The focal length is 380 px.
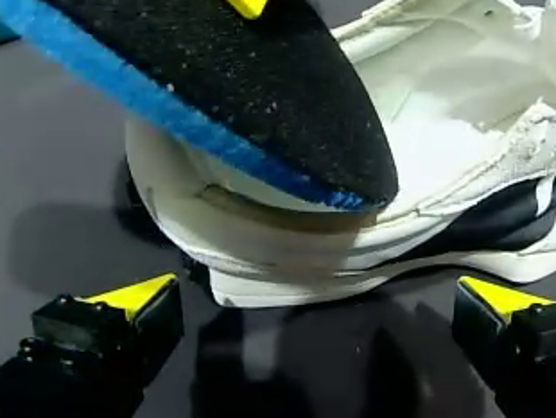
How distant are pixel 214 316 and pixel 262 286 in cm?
3.4

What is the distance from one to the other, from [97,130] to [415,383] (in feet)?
0.779

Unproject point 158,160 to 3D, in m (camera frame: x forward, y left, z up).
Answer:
(0.104, 0.034, 0.013)

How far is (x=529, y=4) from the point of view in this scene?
25.6 centimetres

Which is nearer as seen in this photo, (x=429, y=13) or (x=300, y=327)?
(x=429, y=13)

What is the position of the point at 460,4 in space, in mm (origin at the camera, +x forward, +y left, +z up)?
(106, -62, 70)

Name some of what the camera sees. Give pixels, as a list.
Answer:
- shoe (490,130)

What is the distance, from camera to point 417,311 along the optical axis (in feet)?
0.574

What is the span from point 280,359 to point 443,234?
101 mm

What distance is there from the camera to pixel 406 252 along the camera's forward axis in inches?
4.78

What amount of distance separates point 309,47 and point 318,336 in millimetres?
135

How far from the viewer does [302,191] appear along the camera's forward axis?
0.229 ft

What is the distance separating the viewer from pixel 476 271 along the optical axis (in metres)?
0.178

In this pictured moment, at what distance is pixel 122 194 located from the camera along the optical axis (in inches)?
8.32

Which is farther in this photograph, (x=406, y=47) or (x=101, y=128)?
(x=101, y=128)

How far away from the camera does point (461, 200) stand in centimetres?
9.7

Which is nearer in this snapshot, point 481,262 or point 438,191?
point 438,191

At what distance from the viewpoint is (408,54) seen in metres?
0.131
